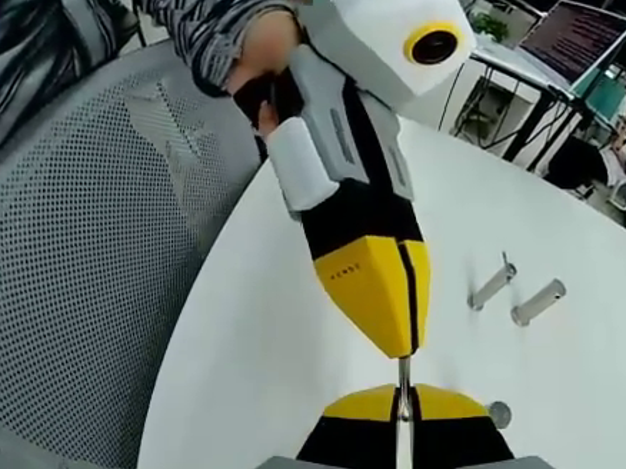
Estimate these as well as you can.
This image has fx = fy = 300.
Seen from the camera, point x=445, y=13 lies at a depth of 9.7cm.
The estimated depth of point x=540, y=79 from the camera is 38.6cm.
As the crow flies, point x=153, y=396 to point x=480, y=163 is 53.5cm.
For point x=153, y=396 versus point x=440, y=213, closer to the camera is point x=153, y=396.
